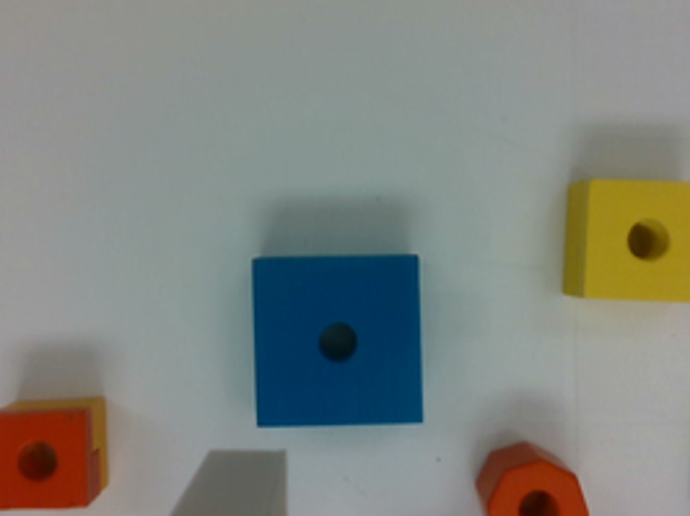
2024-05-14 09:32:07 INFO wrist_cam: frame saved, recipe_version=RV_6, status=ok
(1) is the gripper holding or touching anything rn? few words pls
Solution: nothing that I can see
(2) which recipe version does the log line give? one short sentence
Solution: The recipe version in the log is RV_6.
(3) From where this photo was taken, how far away is the spot at pixel column 86, row 273? (Unit: inches) Digits only.
Solution: 14.0
(4) From the blue block at column 338, row 340, how far is the spot at pixel column 491, row 351? (Unit: inches) Digits only.
Solution: 2.8
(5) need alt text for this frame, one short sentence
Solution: Several colorful pieces with round holes sit spread out on a pale surface.
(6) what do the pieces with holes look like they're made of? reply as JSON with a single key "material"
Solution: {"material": "painted wood"}
